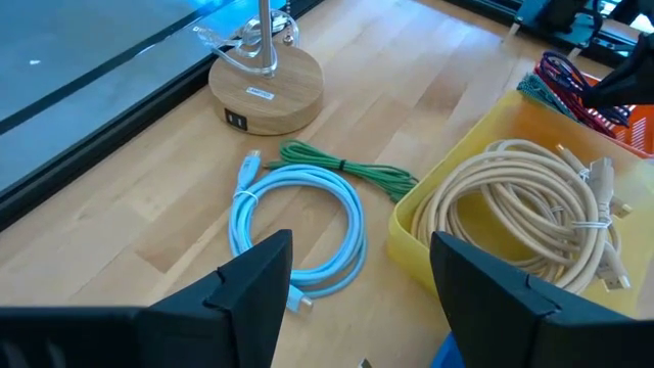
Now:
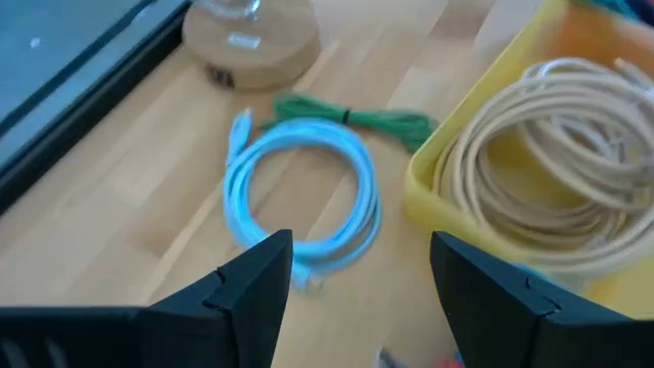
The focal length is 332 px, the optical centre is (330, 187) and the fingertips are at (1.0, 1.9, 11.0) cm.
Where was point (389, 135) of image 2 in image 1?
[377, 185]
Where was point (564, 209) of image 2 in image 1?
[518, 260]
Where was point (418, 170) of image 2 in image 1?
[400, 216]
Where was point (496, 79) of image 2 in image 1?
[466, 149]
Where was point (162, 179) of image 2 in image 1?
[174, 202]
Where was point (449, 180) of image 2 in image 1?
[425, 228]
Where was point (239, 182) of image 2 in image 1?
[245, 212]
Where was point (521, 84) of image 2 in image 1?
[485, 155]
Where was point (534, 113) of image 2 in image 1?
[494, 180]
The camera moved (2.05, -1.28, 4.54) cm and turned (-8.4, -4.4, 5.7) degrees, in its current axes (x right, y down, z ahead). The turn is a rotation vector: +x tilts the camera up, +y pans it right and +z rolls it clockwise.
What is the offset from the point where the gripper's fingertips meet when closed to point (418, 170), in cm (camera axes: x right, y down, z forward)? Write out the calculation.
Same point in image 1: (400, 216)
Lens distortion: small
Corrected for the turn = (400, 216) rotated by (8.4, 4.4, -5.7) degrees = (427, 159)
Disparity in y = 159 - 170 = -11 px
Pixels from centre = 159 - 187 = -28 px
Depth = (focal length * move down - pixels from centre * move ahead) / disparity = (332 * (-1.28) - (-28) * 4.54) / (-11) = (-424.96 - (-127.12)) / (-11) = -297.84 / (-11) = 27.1 cm
Right of the camera = (x - centre x) * depth / focal length = (418 - 330) * 27.1 / 332 = 7.2 cm
Down from the camera = (y - centre y) * depth / focal length = (170 - 187) * 27.1 / 332 = -1.4 cm
Offset = (right, down, depth) - fingertips = (7.2, -1.4, 27.1) - (1.0, 1.9, 11.0) = (6.2, -3.3, 16.1) cm
Would the fingertips close on that exact spot? no
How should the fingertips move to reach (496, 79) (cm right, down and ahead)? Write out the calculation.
Same point in image 1: (466, 149)
Lens distortion: small
Corrected for the turn = (466, 149) rotated by (8.4, 4.4, -5.7) degrees = (494, 80)
Disparity in x = 494 - 496 = -2 px, too small to triangulate
Estimated depth ≈ 29.6 cm
Right of the camera ≈ 15.0 cm
Down from the camera ≈ -9.8 cm
Offset = (right, down, depth) - fingertips = (15.0, -9.8, 29.6) - (1.0, 1.9, 11.0) = (14.0, -11.7, 18.6) cm
Would the fingertips close on that exact spot? no
